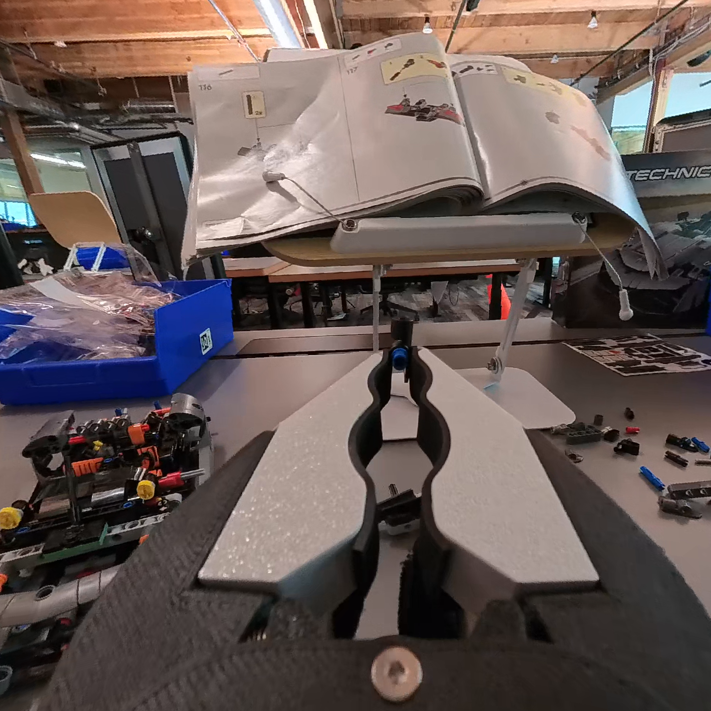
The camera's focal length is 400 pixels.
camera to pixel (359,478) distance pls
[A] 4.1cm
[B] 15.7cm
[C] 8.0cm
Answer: C
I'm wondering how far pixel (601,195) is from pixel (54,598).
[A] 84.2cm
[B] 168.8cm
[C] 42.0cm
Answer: C
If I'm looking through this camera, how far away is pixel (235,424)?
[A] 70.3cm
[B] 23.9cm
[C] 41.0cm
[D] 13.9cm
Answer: C
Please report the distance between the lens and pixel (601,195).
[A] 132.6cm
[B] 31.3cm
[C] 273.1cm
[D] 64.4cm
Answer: B
